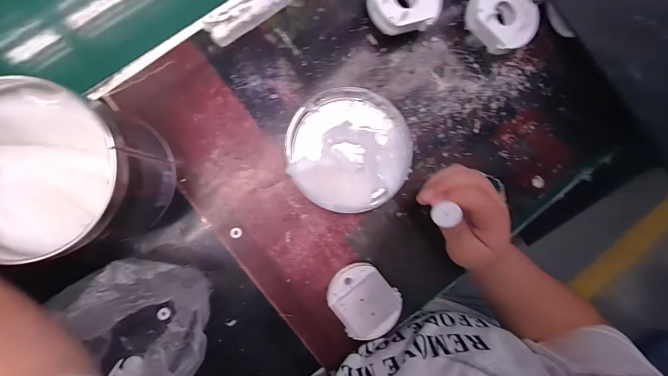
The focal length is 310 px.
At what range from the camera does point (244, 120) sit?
32.7cm

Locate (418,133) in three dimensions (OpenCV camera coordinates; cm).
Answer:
(9.5, -6.1, 34.7)

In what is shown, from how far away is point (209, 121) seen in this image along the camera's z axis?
32.3 cm

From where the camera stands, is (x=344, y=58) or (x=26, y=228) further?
(x=344, y=58)

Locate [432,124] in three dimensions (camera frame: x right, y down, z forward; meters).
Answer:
(0.110, -0.070, 0.347)

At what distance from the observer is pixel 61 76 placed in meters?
0.566

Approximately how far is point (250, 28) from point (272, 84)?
0.211 ft

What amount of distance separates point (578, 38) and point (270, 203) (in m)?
0.368

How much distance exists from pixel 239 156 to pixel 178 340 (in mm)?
192

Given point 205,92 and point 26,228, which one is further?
point 205,92

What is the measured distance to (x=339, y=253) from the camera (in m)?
0.332

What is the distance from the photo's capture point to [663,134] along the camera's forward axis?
1.458ft

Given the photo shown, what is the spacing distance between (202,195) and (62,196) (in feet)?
0.361

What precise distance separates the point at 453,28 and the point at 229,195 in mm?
310

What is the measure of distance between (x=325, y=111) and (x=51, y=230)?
0.261 m

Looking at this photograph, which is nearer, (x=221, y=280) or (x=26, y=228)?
(x=26, y=228)

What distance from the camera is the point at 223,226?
320 millimetres

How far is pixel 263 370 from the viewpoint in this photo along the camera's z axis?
1.049 ft

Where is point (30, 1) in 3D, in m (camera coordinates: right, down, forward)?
(-0.483, -0.297, 0.496)

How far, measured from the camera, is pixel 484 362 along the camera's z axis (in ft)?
0.844

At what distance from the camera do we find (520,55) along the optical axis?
14.24 inches
